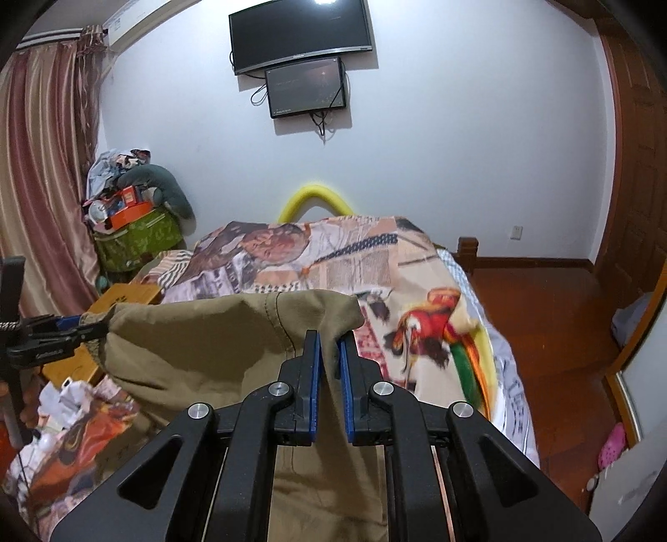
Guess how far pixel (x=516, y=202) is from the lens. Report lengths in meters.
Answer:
It's 1.20 m away.
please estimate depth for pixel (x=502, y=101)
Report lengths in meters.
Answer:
Maybe 0.90 m.
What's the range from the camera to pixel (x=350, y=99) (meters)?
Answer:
Roughly 1.09 m from the viewpoint.
